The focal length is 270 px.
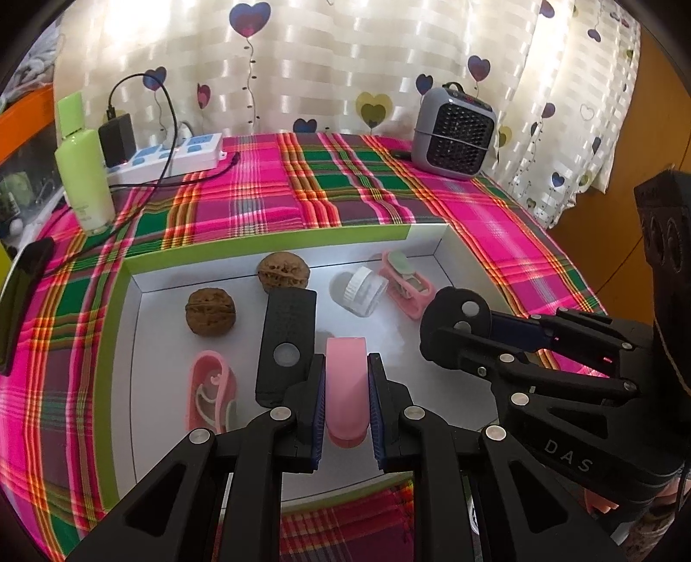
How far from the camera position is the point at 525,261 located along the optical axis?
0.250 meters

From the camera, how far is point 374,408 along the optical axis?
0.284 ft

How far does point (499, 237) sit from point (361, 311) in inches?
8.50

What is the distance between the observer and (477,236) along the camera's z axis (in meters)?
0.258

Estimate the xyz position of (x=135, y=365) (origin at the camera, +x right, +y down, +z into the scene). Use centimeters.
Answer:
(-12.7, 4.3, 11.9)

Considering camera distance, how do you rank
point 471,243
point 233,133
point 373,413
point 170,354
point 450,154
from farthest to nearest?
point 233,133 > point 450,154 > point 471,243 > point 170,354 > point 373,413

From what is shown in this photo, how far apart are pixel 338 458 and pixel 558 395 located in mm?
104

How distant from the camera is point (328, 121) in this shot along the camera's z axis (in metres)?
0.403

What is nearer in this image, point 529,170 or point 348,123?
point 348,123

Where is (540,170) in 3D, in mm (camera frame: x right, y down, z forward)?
(615, -388, 602)

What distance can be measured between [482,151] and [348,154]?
0.197m

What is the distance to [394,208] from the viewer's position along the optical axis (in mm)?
252

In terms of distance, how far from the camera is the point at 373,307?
0.167 m

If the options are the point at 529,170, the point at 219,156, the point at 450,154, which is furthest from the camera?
the point at 529,170

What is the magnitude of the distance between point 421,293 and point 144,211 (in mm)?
274

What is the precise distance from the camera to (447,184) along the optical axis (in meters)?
0.333

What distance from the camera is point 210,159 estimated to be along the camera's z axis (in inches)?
10.24

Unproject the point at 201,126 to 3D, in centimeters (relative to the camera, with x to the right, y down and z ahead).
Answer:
(-24.0, -27.8, 33.1)

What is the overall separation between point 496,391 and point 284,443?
8.5 cm

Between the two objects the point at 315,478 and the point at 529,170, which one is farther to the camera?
the point at 529,170

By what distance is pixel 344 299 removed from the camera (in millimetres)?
159

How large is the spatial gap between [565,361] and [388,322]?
0.173 meters
